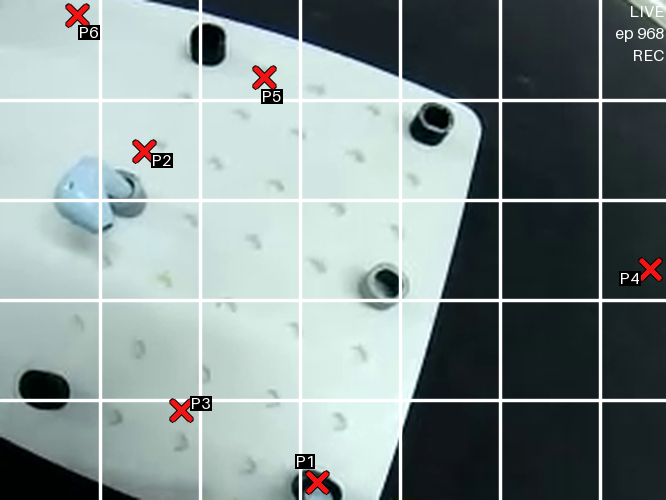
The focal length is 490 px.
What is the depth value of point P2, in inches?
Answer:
5.8 inches.
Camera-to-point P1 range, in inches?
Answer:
4.7 inches.
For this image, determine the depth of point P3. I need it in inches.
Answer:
5.0 inches.
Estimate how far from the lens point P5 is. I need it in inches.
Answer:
6.4 inches.
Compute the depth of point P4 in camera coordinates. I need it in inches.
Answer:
7.1 inches.
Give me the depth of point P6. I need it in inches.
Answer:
6.2 inches.
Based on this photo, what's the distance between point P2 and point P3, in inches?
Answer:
3.2 inches.
